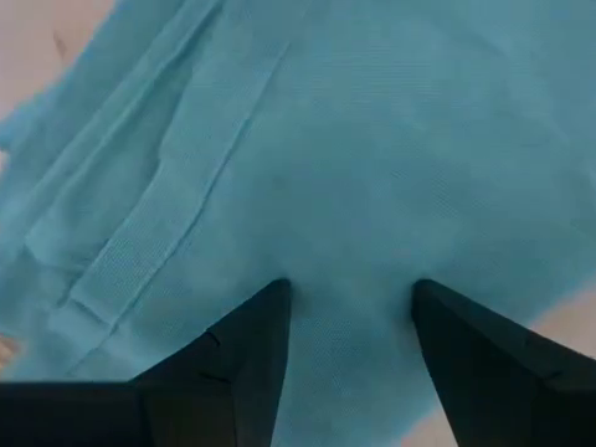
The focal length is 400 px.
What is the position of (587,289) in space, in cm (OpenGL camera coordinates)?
(7.9, -1.8, -10.6)

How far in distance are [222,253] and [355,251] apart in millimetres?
37

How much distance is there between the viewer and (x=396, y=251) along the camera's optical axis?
110 millimetres

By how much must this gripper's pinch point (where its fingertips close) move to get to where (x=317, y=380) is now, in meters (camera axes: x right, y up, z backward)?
(-0.009, -0.027, -0.009)

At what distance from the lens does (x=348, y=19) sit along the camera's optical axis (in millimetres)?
104

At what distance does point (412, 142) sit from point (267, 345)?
0.212 feet

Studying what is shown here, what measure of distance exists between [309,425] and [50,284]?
0.088 m

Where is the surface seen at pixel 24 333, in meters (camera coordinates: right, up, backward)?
(-0.083, -0.033, -0.124)

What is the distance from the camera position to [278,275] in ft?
0.373

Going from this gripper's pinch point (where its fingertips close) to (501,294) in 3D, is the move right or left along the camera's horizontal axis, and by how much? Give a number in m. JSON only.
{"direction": "right", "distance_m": 0.042}

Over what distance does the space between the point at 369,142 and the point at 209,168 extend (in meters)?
0.044

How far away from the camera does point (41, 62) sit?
0.376 feet

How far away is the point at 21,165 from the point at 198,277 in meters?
0.060

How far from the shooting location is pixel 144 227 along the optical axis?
4.53 inches

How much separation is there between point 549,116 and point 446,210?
3.6 cm

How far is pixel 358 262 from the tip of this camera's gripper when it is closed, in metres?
0.009

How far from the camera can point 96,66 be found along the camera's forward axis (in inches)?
4.39

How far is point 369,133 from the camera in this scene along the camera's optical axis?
4.20 inches

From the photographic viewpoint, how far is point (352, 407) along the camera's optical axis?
4.67 inches

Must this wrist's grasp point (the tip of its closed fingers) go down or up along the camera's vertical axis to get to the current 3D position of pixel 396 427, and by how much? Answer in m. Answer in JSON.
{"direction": "down", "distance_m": 0.042}

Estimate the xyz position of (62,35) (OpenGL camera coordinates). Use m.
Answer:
(-0.065, 0.052, -0.113)

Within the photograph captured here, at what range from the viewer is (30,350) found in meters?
0.124
